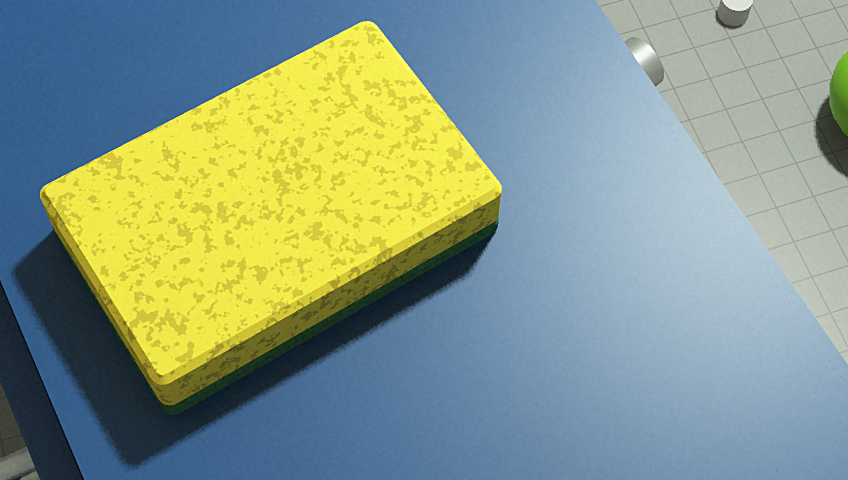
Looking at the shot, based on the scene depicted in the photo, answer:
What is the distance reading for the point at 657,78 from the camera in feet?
3.031

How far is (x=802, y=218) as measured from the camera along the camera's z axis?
0.902 metres

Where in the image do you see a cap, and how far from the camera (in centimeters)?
[734,11], 95.5 centimeters

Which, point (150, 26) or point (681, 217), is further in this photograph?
point (150, 26)

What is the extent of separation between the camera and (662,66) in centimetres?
92.2

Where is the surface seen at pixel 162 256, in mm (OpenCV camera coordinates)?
(-73, 5, 438)

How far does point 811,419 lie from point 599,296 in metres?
0.070

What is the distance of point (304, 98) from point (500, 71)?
7.0cm

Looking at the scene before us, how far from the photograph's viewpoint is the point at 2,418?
2.753 ft

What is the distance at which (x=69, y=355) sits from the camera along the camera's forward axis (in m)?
0.450

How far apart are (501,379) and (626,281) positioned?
0.162ft

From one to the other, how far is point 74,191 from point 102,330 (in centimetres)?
4.1

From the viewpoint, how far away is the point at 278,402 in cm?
44.3

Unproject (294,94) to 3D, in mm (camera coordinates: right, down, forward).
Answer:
(-39, -43, 465)

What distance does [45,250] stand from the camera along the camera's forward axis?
1.530 ft

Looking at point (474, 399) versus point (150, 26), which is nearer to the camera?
point (474, 399)

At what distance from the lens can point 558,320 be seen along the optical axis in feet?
1.497
